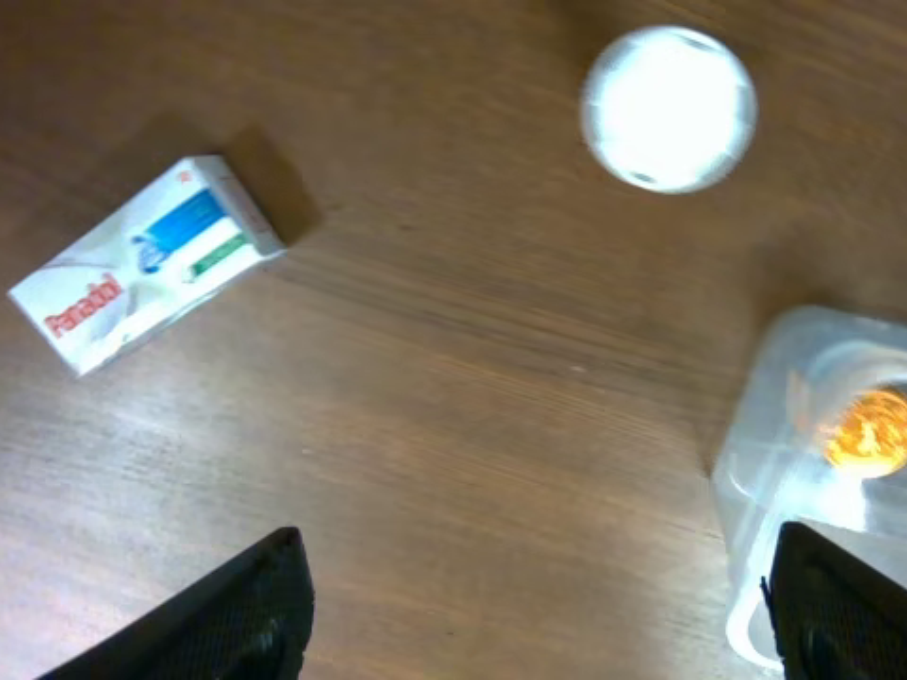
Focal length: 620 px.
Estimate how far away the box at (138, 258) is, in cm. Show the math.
Real size ≈ 5.1 cm
Edge pixels: (108, 217), (179, 315)
Apparent size = √((179 − 108)² + (315 − 217)²) = 121 px
Depth = focal length × real size ÷ apparent size = 620 × 5.1 ÷ 121 = 26.1 cm
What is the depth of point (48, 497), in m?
0.357
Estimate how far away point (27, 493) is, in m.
0.357
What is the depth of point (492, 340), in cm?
30.3
